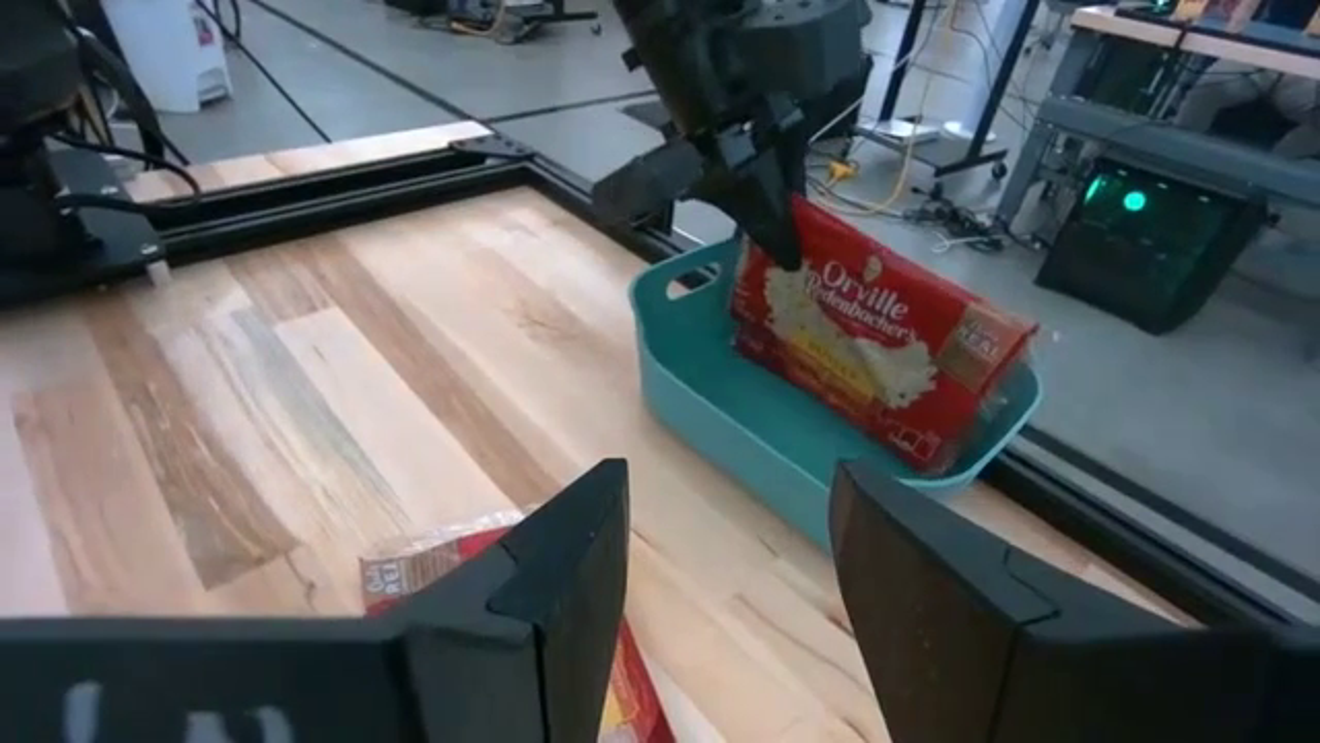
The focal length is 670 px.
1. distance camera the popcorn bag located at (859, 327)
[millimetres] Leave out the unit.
394
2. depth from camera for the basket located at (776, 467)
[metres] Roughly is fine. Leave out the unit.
0.33
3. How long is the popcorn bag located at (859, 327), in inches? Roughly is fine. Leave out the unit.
7
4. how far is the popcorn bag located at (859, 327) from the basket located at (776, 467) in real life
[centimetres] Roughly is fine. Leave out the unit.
11
